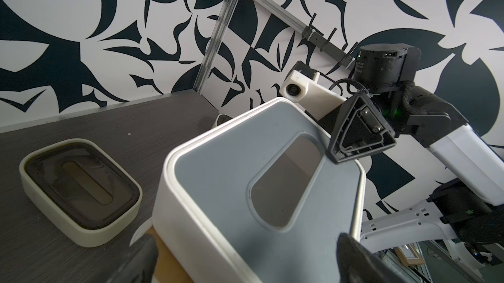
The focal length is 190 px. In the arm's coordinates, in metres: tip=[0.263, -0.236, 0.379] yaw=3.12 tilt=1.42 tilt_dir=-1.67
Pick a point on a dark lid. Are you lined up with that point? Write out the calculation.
Dark lid: pixel (81, 190)
Going straight down, the gripper lands at: (233, 255)
Error right in the picture ≈ -0.185 m
Error up in the picture ≈ 0.176 m
Picture right, in the arm's axes = (cos(yaw), sin(yaw)) = (cos(3.12), sin(3.12)) = (-1.000, 0.022)
Picture up, in the arm's axes = (-sin(yaw), cos(yaw)) = (-0.022, -1.000)
Move = error right × picture right + error up × picture up = -0.185 × (-1.000, 0.022) + 0.176 × (-0.022, -1.000) = (0.181, -0.180) m
Goal = tip + move = (0.263, -0.236) + (0.181, -0.180) = (0.444, -0.416) m
Distance to move = √(0.181² + (-0.180)²) = 0.255 m
Lined up (within 0.02 m)? 0.255 ≥ 0.02, so no
